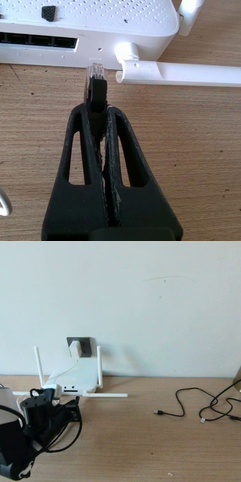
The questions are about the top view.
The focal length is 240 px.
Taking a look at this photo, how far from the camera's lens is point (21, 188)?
11.4 cm

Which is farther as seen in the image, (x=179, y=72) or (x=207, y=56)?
(x=207, y=56)

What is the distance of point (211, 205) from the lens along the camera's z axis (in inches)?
5.68

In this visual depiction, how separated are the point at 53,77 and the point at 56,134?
1.66 inches

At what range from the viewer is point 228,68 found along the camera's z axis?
175 millimetres

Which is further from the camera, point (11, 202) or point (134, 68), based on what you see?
point (134, 68)

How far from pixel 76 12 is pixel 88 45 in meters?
0.020

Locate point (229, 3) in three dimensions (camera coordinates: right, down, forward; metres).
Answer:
(0.105, -0.116, 0.264)

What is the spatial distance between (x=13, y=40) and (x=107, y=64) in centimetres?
6.3

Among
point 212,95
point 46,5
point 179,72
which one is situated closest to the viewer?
point 46,5

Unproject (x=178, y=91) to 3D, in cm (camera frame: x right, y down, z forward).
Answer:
(3.9, -2.0, 18.2)

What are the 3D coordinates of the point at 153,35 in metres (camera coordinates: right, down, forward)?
(0.019, -0.052, 0.155)

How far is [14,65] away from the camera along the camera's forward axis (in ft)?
0.491

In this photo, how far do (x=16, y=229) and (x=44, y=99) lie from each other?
2.93 inches

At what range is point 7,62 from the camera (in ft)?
0.482

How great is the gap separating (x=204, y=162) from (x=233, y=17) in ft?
0.542

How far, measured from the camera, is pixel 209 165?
0.158m

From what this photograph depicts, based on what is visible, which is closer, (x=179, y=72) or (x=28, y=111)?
(x=28, y=111)

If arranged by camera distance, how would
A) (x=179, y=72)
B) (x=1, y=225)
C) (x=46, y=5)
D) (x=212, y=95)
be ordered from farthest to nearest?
(x=212, y=95), (x=179, y=72), (x=46, y=5), (x=1, y=225)

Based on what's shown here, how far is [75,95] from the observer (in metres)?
0.153

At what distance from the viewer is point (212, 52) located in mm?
217

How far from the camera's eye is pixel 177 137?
0.161 m

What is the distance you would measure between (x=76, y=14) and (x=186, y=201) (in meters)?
0.122
